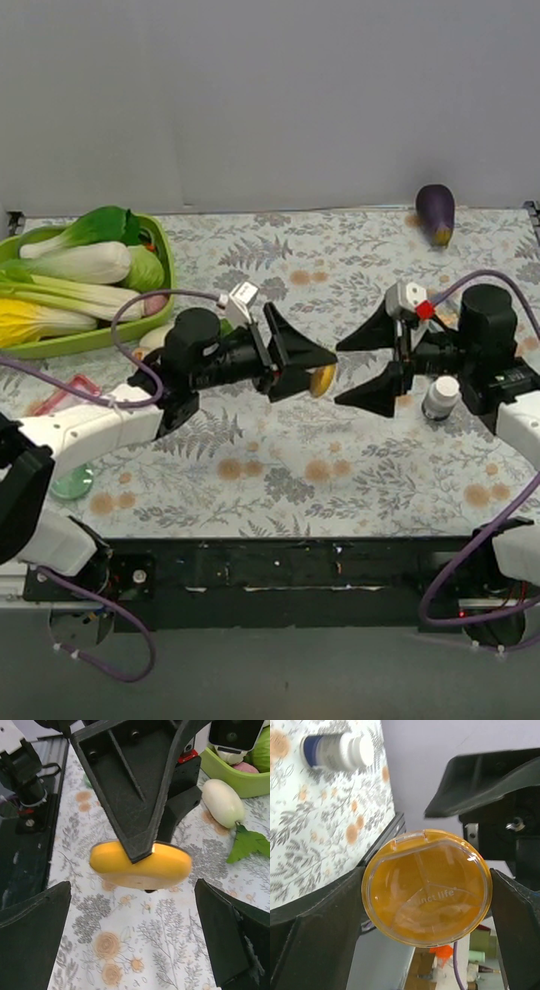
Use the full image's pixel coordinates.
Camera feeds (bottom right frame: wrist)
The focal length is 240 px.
estimated depth of the amber container located at (427, 887): 13.5 cm
the amber container located at (427, 887) real width: 7.2 cm
